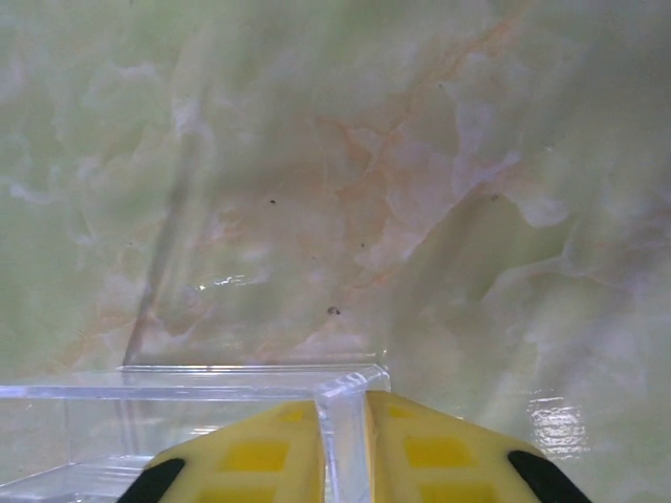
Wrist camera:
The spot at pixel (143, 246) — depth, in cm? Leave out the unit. 15
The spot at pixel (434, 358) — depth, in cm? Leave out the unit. 13
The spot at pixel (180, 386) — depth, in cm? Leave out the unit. 15
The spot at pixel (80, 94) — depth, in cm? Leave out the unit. 15
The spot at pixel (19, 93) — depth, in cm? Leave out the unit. 16
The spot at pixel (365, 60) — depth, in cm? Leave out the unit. 13
